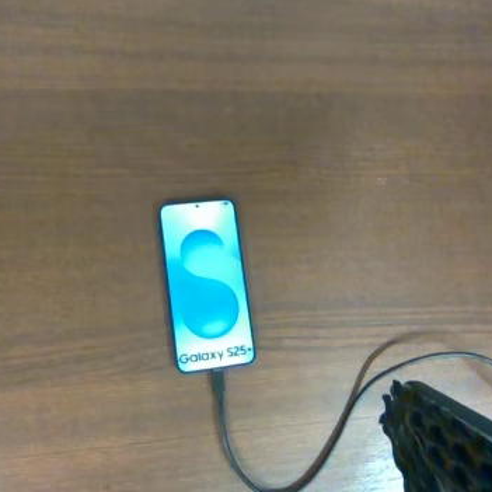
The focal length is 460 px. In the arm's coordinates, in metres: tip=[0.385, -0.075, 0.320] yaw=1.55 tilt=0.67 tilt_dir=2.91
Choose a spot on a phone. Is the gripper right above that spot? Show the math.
Phone: pixel (210, 324)
Where the gripper would land: (122, 345)
Error right in the image ≈ 0.081 m
Error up in the image ≈ 0.020 m
Image right, in the arm's axes = (cos(yaw), sin(yaw)) = (cos(1.55), sin(1.55)) = (0.021, 1.000)
Image up, in the arm's axes = (-sin(yaw), cos(yaw)) = (-1.000, 0.021)
Move = error right · image right + error up · image up = 0.081 · (0.021, 1.000) + 0.020 · (-1.000, 0.021) = (-0.018, 0.081) m
New position = tip + move = (0.385, -0.075) + (-0.018, 0.081) = (0.367, 0.006) m
Distance to move = √((-0.018)² + 0.081²) = 0.083 m
Lined up (within 0.02 m)? 0.083 ≥ 0.02, so no
